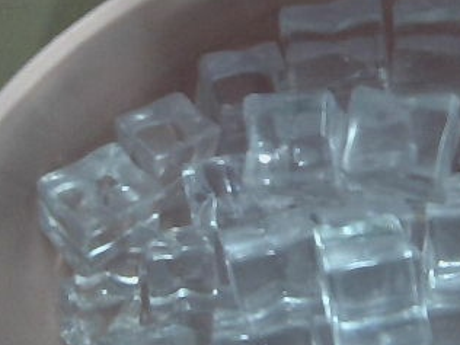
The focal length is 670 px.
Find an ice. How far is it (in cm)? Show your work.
Location: (95, 201)
Endpoints: (50, 237), (141, 170)
Size in pixels = √((141 - 50)² + (237 - 170)²) = 113 px
Real size ≈ 2.9 cm
Distance = focal length · real size / size in pixels = 670 · 2.9 / 113 = 17.2 cm
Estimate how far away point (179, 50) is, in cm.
16.2
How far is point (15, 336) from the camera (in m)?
0.17
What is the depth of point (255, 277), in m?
0.17
